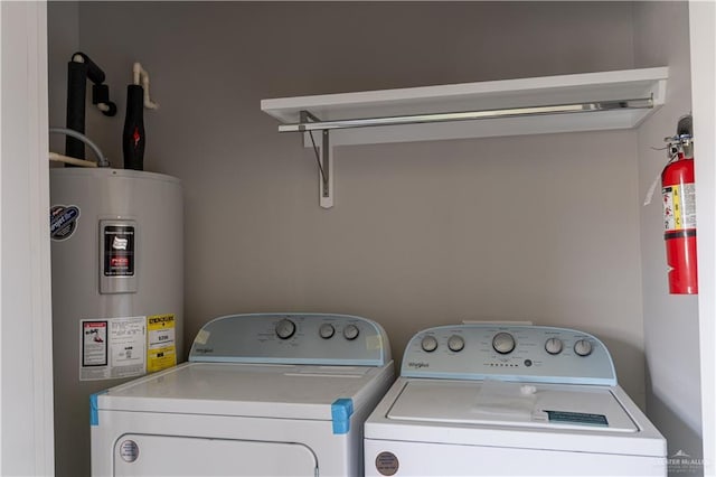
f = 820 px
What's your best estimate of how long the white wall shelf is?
approximately 1.13 metres

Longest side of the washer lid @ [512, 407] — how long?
approximately 0.59 metres

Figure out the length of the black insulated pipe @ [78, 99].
approximately 0.32 metres

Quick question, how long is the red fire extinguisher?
approximately 0.38 metres

